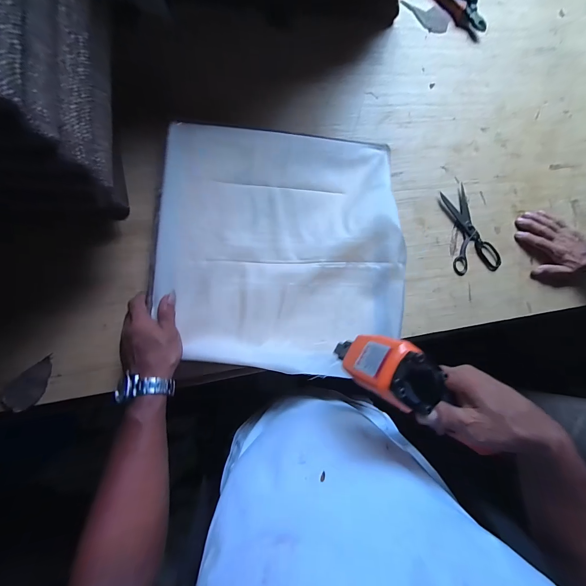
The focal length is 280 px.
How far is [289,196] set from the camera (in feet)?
1.59

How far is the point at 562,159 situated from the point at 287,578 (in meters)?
0.90

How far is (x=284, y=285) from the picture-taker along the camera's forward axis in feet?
1.55

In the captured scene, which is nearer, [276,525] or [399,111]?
[276,525]

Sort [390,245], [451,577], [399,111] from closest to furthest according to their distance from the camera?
[451,577], [390,245], [399,111]

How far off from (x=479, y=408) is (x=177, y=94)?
25.63 inches

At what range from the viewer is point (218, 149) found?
462mm

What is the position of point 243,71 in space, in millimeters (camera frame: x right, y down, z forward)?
(-96, -427, 544)

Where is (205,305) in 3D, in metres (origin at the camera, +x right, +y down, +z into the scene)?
(-0.140, 0.020, 0.450)

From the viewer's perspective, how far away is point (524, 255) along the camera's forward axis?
60.6 cm

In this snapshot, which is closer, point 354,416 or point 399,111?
point 354,416

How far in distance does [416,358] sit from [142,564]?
1.232 ft

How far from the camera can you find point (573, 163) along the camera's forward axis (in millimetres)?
639

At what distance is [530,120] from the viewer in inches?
24.67

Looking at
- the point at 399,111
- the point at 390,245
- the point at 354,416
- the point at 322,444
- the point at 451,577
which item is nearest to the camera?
the point at 451,577

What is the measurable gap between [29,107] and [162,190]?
189 millimetres

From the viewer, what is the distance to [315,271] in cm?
47.3

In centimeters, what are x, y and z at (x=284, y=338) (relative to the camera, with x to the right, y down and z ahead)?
(-1.5, 7.5, 46.8)

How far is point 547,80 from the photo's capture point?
624mm

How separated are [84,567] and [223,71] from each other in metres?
0.74

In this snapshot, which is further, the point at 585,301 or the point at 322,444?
the point at 585,301

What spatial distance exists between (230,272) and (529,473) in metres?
0.46

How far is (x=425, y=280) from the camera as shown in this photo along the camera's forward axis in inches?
22.10
